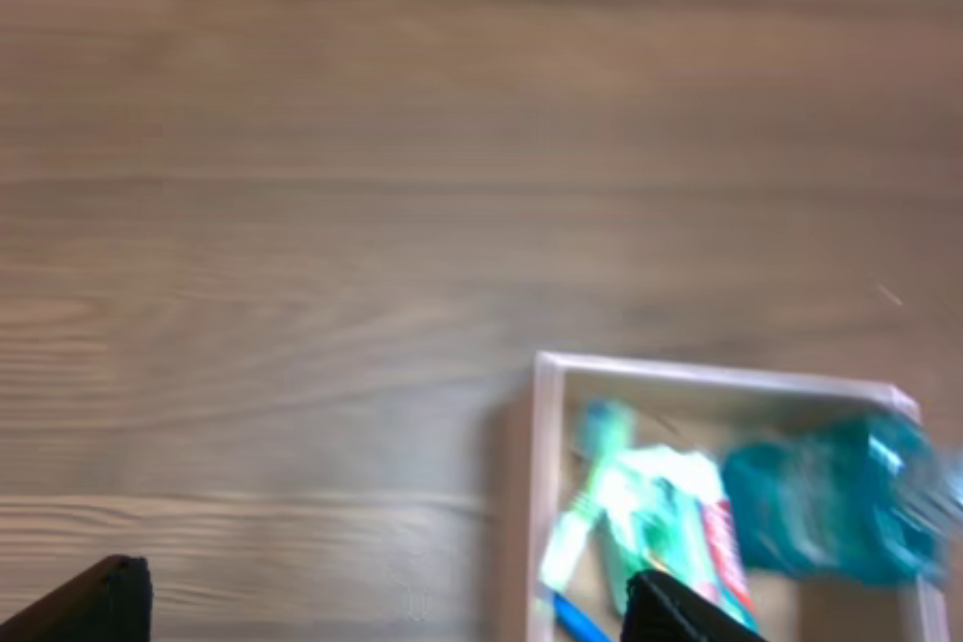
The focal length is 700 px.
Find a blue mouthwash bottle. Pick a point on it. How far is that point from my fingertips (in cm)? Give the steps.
Where the fingertips would meet: pixel (377, 596), depth ~ 9.5 cm
Blue mouthwash bottle: pixel (850, 499), depth ~ 31.7 cm
Ahead = object depth - fingertip depth = 31.7 - 9.5 = 22.2 cm
Right of the fingertips ~ 21.5 cm
Down from the fingertips ~ 3.5 cm
Straight-line distance = sqrt(ahead**2 + right**2 + down**2) = sqrt(22.2**2 + 21.5**2 + 3.5**2) = 31.1 cm
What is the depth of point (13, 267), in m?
0.443
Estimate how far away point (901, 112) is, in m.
0.520
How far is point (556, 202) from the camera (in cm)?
48.1
